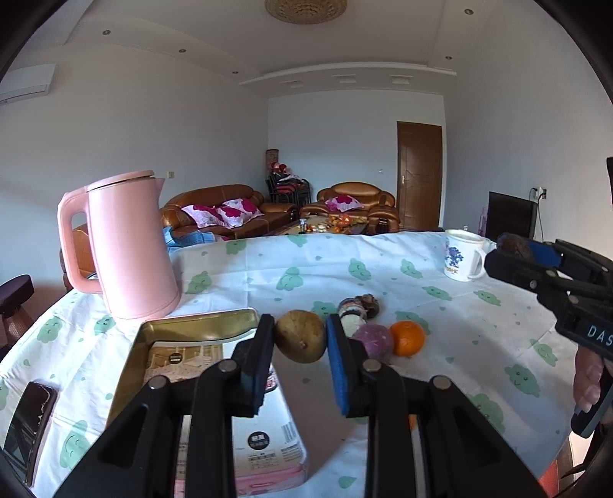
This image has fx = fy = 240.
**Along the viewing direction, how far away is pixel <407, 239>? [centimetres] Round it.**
It's 52 cm away.

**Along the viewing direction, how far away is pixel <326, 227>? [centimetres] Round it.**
It's 217 cm away.

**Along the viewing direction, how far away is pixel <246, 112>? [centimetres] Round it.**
It's 364 cm away.

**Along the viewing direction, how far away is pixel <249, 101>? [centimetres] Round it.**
It's 362 cm away.

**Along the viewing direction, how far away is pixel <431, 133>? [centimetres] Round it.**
It's 338 cm away.

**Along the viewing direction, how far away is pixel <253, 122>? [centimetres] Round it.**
It's 390 cm away.

